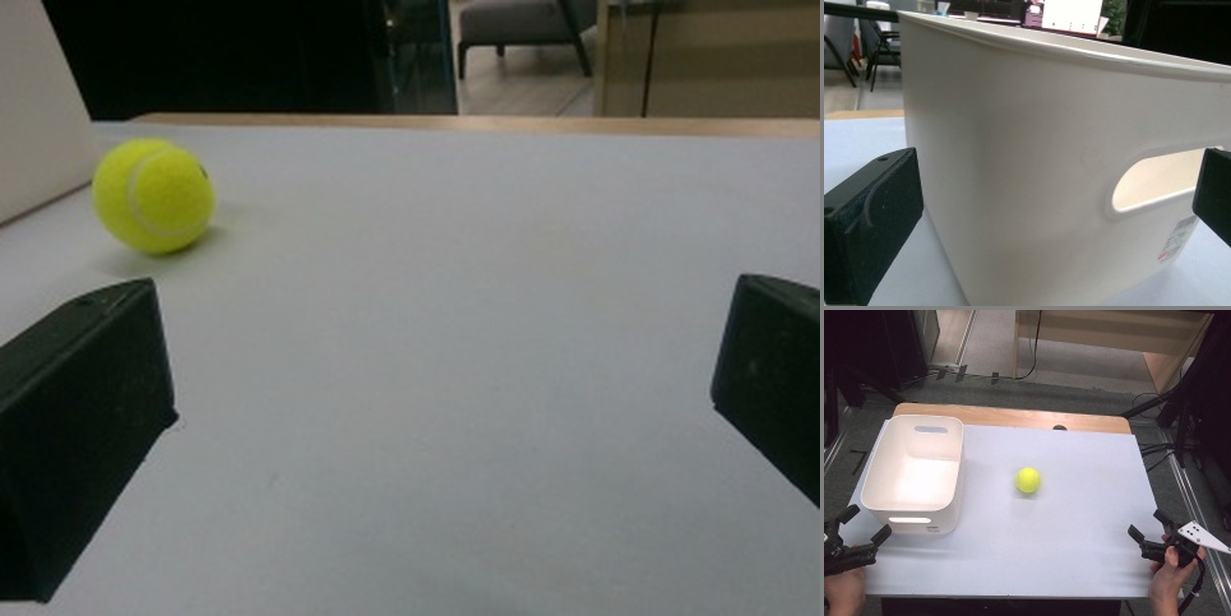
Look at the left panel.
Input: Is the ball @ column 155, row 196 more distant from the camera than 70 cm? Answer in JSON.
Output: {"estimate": false}
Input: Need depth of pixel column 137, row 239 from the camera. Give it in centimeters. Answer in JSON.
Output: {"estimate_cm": 31.1}
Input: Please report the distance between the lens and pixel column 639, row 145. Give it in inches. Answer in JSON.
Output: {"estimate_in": 14.3}
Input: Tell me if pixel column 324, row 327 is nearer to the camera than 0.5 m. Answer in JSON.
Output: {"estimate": true}
